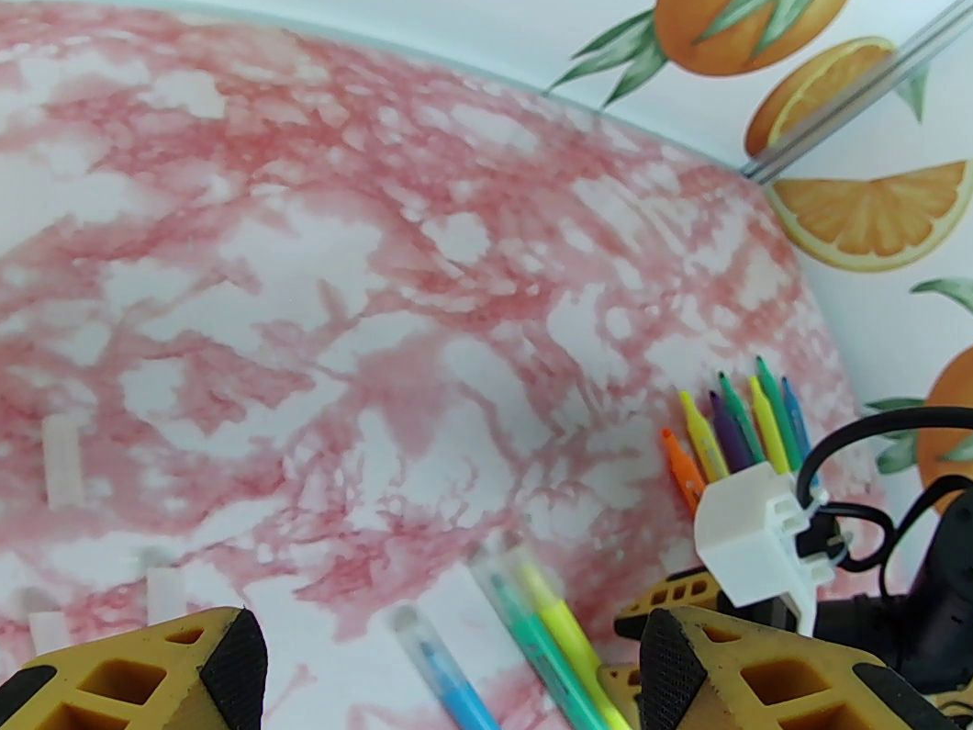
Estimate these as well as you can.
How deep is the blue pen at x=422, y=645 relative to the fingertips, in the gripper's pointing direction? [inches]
That'd be 4.0 inches.

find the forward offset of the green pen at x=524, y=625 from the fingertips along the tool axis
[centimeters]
11.9 centimeters more.

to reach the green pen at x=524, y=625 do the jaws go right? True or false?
true

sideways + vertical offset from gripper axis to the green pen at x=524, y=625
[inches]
Go 1.8 inches to the right and 6.6 inches down.

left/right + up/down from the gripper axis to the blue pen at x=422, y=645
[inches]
The sideways and vertical offset from the gripper's axis to the blue pen at x=422, y=645 is 0.1 inches to the left and 6.1 inches down.

